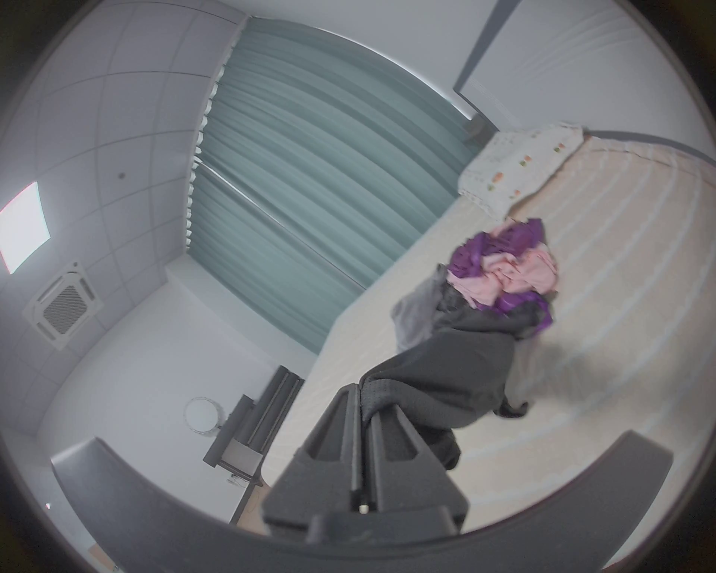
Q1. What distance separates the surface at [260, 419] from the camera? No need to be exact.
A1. It's 2.0 metres away.

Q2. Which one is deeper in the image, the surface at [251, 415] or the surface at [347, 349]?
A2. the surface at [251, 415]

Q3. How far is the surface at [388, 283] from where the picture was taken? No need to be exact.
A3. It's about 1.2 metres away.

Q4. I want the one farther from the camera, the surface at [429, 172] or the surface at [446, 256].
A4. I think the surface at [429, 172].

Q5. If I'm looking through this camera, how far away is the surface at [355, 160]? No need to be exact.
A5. About 1.4 metres from the camera.

